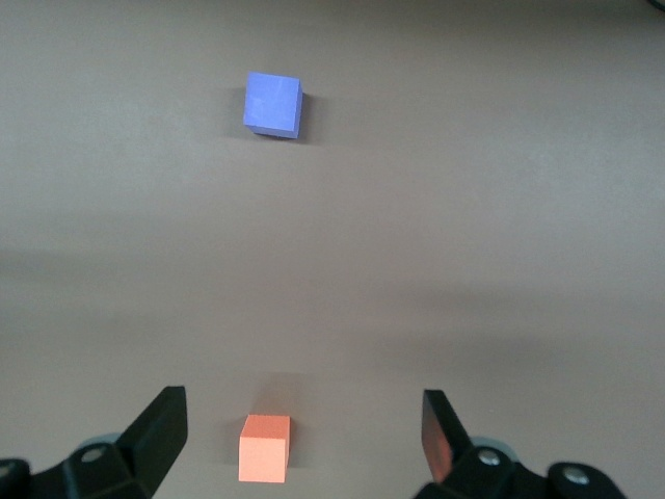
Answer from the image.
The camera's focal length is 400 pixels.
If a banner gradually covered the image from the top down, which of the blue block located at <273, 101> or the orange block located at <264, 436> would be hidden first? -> the blue block
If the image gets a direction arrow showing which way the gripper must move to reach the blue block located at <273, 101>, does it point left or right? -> left
